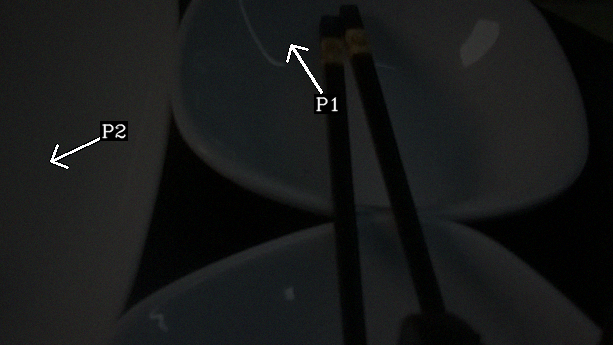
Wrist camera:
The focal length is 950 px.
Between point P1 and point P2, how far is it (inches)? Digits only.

3.9

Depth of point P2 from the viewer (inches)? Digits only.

11.5

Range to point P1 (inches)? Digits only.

13.4

